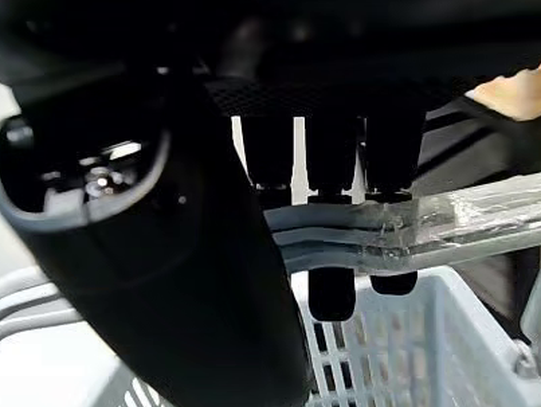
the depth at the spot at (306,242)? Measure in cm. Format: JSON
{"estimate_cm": 9.9}

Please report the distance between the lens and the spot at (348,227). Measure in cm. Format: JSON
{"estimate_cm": 9.7}

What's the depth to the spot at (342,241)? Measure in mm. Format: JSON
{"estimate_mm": 97}

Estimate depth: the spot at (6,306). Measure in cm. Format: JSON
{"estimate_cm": 11.6}

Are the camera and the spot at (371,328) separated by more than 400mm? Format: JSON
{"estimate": false}

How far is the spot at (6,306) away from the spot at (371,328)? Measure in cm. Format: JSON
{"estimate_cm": 25.4}

